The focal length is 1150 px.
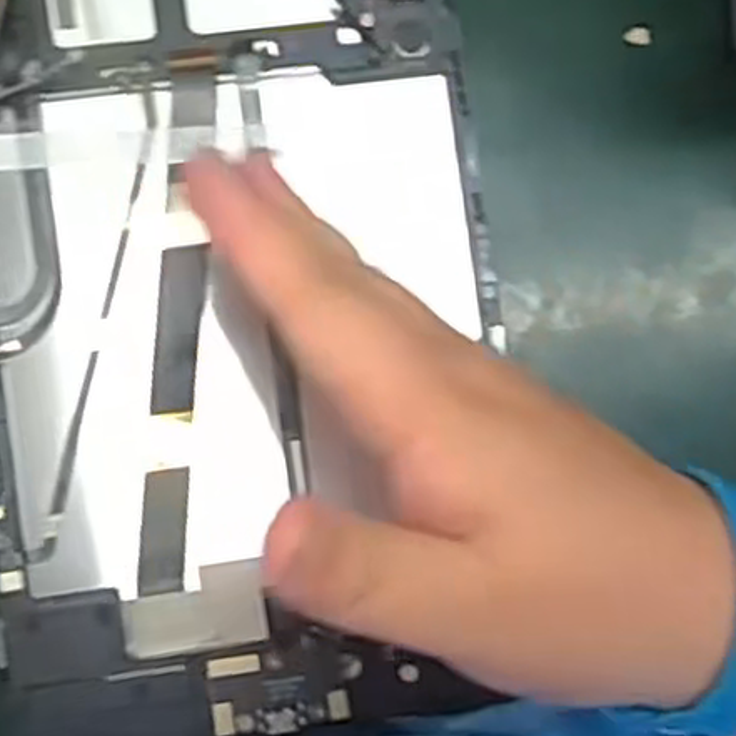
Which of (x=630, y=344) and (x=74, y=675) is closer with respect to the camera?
(x=74, y=675)

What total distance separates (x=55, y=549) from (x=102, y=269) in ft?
0.253

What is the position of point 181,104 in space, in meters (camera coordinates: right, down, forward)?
(-0.052, -0.072, 0.320)

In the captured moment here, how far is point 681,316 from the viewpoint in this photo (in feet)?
1.252

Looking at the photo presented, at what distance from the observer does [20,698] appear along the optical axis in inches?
11.50

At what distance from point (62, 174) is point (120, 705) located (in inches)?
5.69

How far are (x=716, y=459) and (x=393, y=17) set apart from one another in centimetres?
17.1

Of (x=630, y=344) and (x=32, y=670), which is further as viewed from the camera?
(x=630, y=344)

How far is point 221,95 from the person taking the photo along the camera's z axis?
0.323m

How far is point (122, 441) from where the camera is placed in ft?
1.009

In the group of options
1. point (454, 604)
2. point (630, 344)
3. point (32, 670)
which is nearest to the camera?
point (454, 604)

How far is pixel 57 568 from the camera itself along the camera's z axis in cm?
30.0

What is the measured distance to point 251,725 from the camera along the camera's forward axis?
0.298m

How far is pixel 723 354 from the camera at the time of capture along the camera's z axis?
0.382 m

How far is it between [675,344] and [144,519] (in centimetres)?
18.2

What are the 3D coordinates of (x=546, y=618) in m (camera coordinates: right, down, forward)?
(0.034, 0.048, 0.219)

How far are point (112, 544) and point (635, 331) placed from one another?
182 mm

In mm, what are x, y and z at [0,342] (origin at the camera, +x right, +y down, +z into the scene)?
(-99, -7, 305)

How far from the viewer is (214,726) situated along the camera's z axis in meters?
0.297

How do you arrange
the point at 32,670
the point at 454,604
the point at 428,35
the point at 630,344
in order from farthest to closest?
1. the point at 630,344
2. the point at 428,35
3. the point at 32,670
4. the point at 454,604

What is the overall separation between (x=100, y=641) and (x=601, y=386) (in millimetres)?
177

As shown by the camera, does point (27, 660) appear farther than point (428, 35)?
No

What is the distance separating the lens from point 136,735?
298mm
